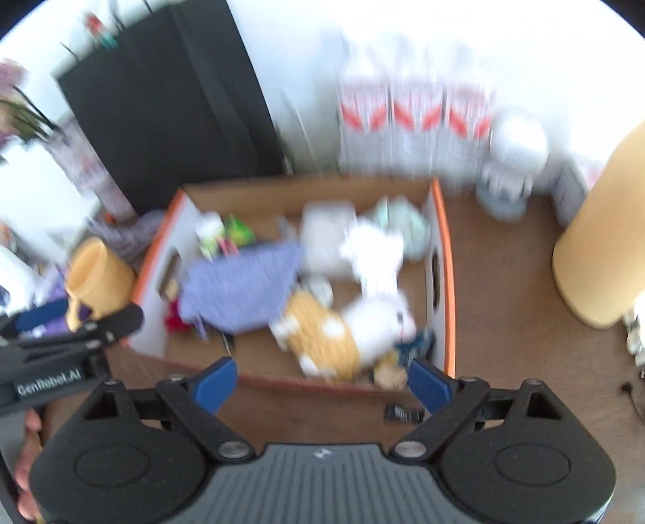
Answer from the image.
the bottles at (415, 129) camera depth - 31 centimetres
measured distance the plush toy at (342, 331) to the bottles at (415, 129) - 25 centimetres
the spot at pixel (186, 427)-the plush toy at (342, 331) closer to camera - the spot at pixel (186, 427)
